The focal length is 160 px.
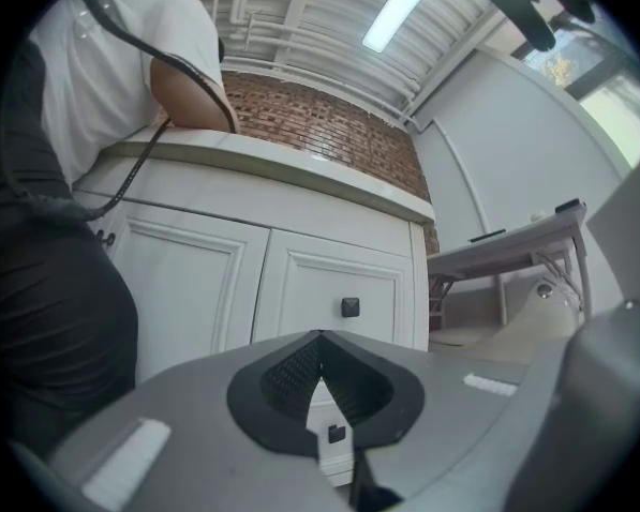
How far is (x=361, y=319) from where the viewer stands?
0.256 m

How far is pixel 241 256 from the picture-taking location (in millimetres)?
223

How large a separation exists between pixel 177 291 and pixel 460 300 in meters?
1.317

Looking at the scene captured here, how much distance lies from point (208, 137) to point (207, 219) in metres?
0.144

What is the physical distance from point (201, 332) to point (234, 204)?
0.198 m

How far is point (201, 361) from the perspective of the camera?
6.0cm

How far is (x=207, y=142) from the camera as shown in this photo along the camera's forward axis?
0.202 m

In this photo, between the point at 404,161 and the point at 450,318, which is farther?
the point at 404,161

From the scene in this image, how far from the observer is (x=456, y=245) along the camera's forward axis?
1.022 meters

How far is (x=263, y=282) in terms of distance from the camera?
0.733ft

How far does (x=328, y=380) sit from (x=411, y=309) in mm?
265

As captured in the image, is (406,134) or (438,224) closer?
(438,224)

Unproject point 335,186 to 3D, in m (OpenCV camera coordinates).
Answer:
(0.027, -0.125, 0.277)

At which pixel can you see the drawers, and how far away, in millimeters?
[343, 292], 258 millimeters

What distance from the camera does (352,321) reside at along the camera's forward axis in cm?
25.0

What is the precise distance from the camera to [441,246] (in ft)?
3.749

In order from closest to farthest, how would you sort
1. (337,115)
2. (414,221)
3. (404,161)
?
(414,221)
(337,115)
(404,161)

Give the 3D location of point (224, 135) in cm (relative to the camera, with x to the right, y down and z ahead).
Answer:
(-16.4, -20.6, 21.5)
